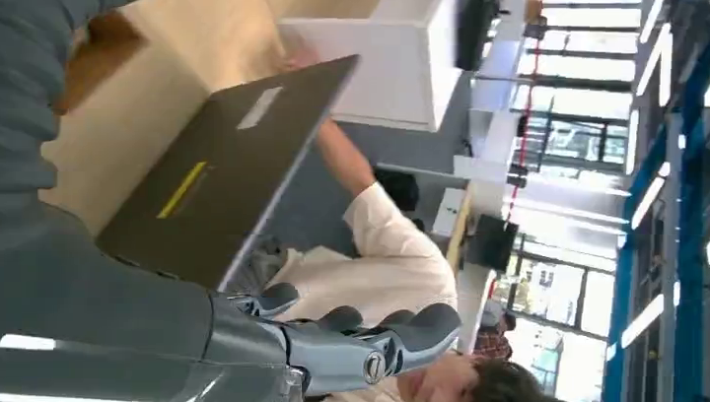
Prompt: Which is closer to the camera if you compare the spot at pixel (119, 198) and the spot at pixel (259, 45)?
Response: the spot at pixel (119, 198)

Prompt: Which is farther away in this picture, the spot at pixel (111, 186) or the spot at pixel (90, 62)?
Response: the spot at pixel (111, 186)

Prompt: So how far away from us is the spot at pixel (243, 185) in this picture (metres)?
Response: 0.374 metres

Prompt: Looking at this photo, what's the depth of the spot at pixel (154, 170) (metres)?
Response: 0.499 metres

Prompt: does the camera sit more than 2 metres from the spot at pixel (694, 294)
Reply YES or NO.
Response: YES

Prompt: How far off is the spot at pixel (243, 185) from the spot at pixel (694, 294) (metres)?
Response: 4.246 metres

Prompt: Find the distance between the spot at pixel (111, 186) and the spot at pixel (154, 170). In metres, please.
Response: 0.050 metres

